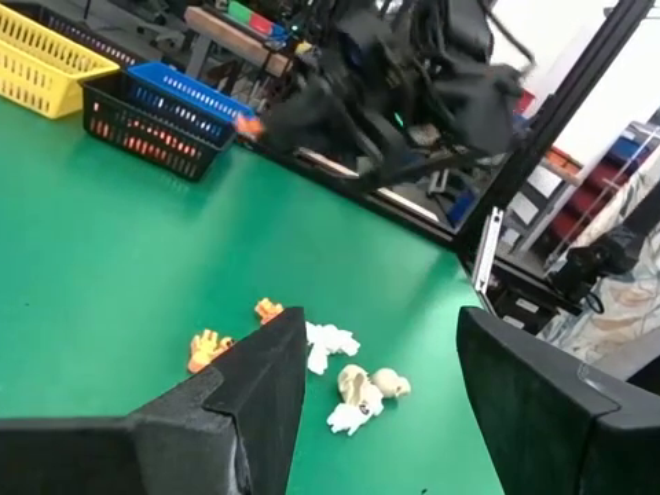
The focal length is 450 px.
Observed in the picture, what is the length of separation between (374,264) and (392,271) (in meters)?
0.027

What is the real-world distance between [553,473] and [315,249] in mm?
480

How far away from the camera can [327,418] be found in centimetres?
31.8

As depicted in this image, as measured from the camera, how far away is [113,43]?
2.087ft

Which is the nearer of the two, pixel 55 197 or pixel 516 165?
pixel 55 197

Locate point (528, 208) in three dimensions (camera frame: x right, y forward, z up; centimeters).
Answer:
(156.5, 345.7, 30.8)

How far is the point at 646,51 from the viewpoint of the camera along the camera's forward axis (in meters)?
3.366

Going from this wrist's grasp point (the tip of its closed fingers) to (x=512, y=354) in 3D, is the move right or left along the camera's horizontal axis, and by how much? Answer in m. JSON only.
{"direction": "right", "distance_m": 0.019}

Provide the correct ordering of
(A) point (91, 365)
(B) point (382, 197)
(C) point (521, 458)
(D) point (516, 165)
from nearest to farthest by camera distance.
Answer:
(C) point (521, 458) < (A) point (91, 365) < (D) point (516, 165) < (B) point (382, 197)

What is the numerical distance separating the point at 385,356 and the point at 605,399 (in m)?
0.373

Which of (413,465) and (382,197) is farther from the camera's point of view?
(382,197)

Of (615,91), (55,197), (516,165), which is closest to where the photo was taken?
(55,197)

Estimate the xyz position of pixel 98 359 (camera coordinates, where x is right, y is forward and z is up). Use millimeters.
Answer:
(-139, 269, -67)

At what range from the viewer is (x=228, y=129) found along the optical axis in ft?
1.947

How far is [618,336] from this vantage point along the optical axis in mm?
1816

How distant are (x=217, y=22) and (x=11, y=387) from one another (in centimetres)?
187.7

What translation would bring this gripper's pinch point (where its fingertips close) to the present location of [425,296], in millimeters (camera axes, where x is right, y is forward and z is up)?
(114, 476, -44)

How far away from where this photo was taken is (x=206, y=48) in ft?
6.055

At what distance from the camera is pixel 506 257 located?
82.5cm

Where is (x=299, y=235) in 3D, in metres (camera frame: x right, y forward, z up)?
(-0.038, 0.553, 0.014)

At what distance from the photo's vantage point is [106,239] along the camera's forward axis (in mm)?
368

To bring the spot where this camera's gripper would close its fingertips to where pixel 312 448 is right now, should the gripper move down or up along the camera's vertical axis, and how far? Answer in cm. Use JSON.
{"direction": "down", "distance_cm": 11.3}

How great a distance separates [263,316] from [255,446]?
31.8 cm

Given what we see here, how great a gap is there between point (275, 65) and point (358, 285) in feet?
5.099

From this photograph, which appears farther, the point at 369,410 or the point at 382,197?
the point at 382,197

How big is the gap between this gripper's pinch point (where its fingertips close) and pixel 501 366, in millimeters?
33

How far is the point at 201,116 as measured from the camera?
23.27 inches
